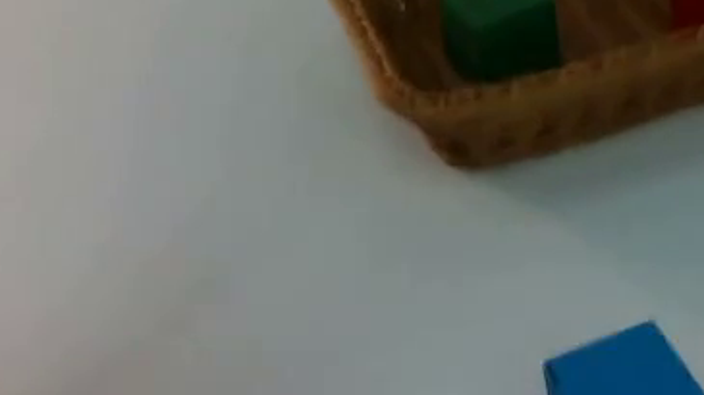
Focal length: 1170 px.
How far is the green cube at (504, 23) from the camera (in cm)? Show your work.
Physical size ≈ 6.3 cm
Edge pixels: (445, 36), (557, 13)
Size in pixels = √((557 − 445)² + (36 − 13)²) = 114 px
Distance from the camera = focal length × physical size ÷ size in pixels = 1170 × 6.3 ÷ 114 = 64.7 cm
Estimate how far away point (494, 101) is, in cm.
56.4
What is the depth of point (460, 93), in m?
0.567
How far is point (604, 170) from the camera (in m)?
0.616
